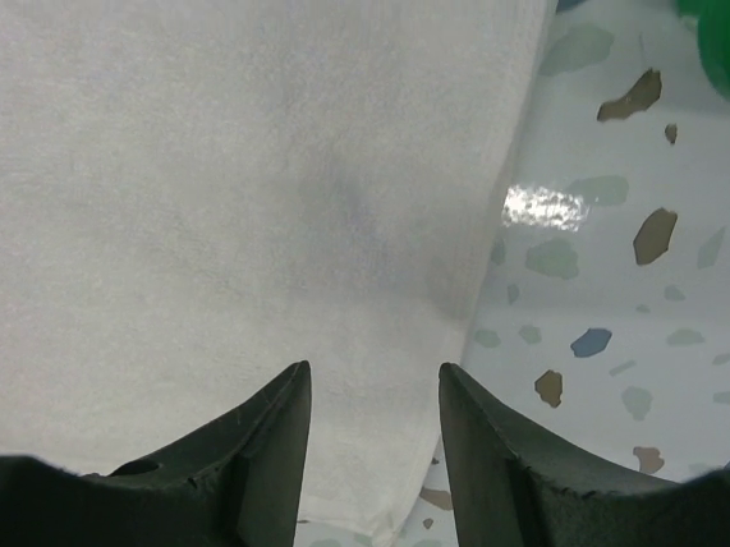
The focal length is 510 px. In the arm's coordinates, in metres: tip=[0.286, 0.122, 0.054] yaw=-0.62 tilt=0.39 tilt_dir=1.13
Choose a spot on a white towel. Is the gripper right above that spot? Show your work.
White towel: pixel (216, 192)
Spot straight below the gripper: (384, 302)
Error right in the picture: about -0.058 m
Error up in the picture: about 0.042 m
Picture right, in the arm's axes = (cos(yaw), sin(yaw)) = (cos(-0.62), sin(-0.62)) = (0.814, -0.581)
Picture up, in the arm's axes = (-sin(yaw), cos(yaw)) = (0.581, 0.814)
Move = error right * picture right + error up * picture up = -0.058 * (0.814, -0.581) + 0.042 * (0.581, 0.814) = (-0.023, 0.068) m
Goal = tip + move = (0.286, 0.122) + (-0.023, 0.068) = (0.263, 0.190) m
Distance to move = sqrt((-0.023)^2 + 0.068^2) = 0.072 m
Lined up (within 0.02 m)? 0.072 >= 0.02, so no
